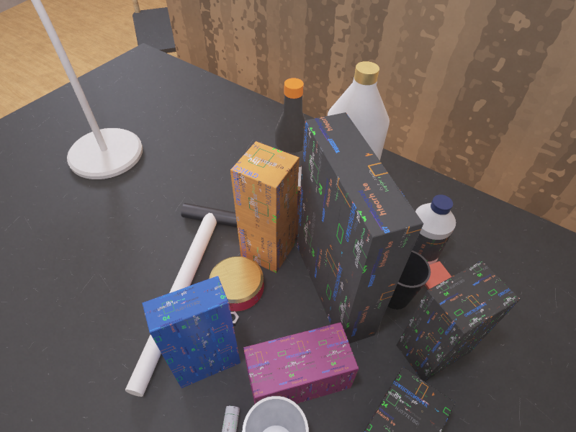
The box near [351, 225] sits 45.0 centimetres from the camera.
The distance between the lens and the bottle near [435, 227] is 63.4 centimetres.
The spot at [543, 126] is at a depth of 79.1 centimetres.
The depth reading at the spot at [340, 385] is 55.2 centimetres.
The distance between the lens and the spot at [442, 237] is 64.2 centimetres.
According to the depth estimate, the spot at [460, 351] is 54.6 centimetres from the camera.
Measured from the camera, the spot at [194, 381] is 57.4 centimetres away.
